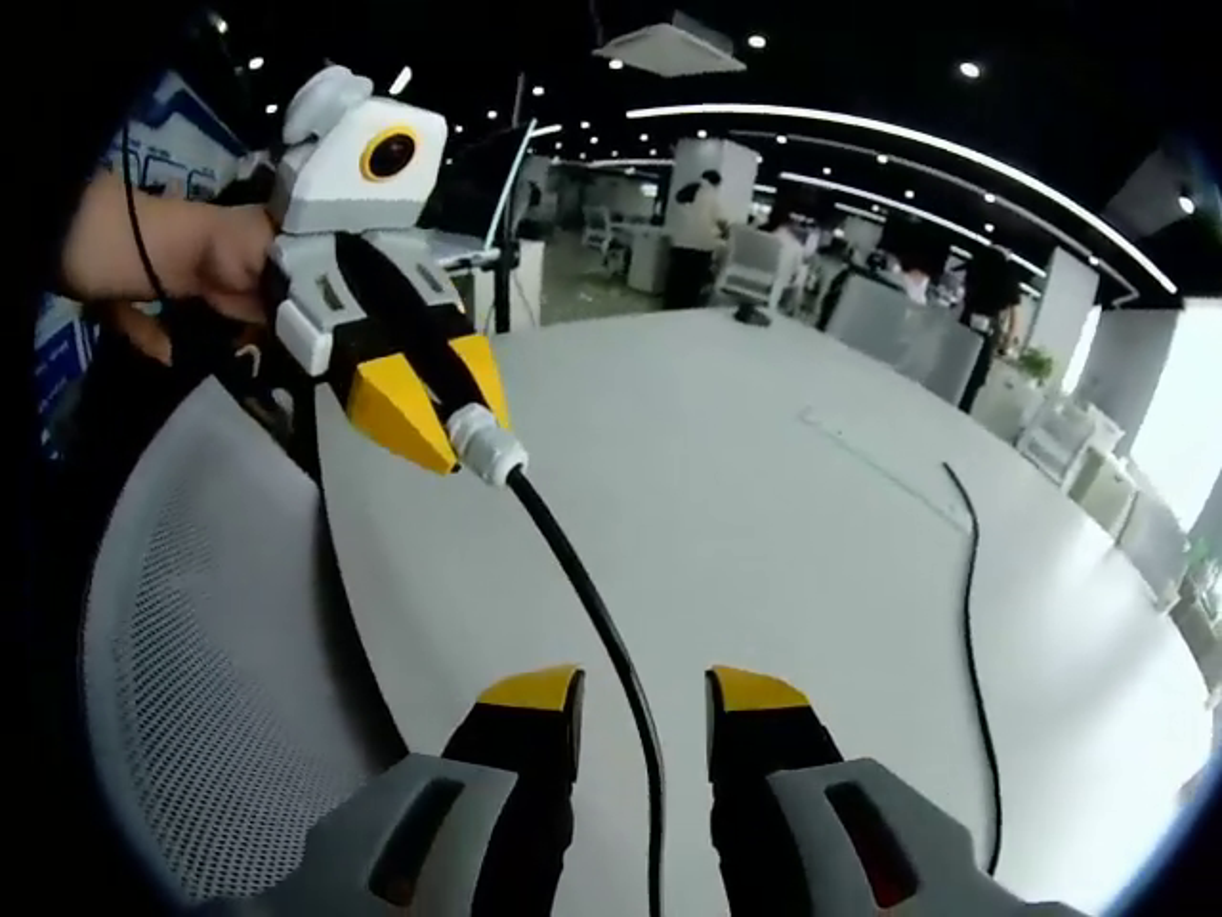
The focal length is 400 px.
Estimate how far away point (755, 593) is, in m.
0.293
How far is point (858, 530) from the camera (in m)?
0.366
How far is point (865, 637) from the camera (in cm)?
26.4
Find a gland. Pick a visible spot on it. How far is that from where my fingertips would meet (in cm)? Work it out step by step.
Where the fingertips would meet: at (641, 660), depth: about 12.5 cm
Gland: at (491, 455), depth: about 11.1 cm
Forward = object depth - fingertip depth = 11.1 - 12.5 = -1.4 cm
Right of the fingertips: about -4.4 cm
Down from the fingertips: about -6.7 cm
Straight-line distance = sqrt(forward^2 + right^2 + down^2) = sqrt((-1.4)^2 + (-4.4)^2 + (-6.7)^2) = 8.1 cm
